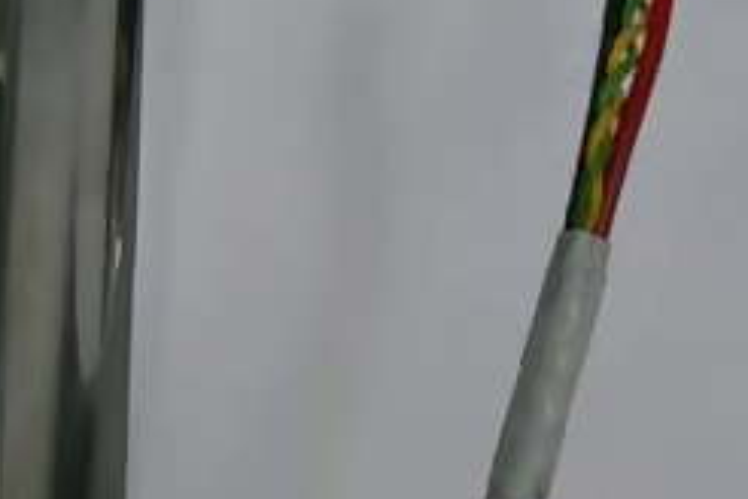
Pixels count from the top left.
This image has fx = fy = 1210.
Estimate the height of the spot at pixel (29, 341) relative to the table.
2.5 cm
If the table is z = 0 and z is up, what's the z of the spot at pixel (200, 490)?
0.0 cm
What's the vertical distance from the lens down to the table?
23.0 cm
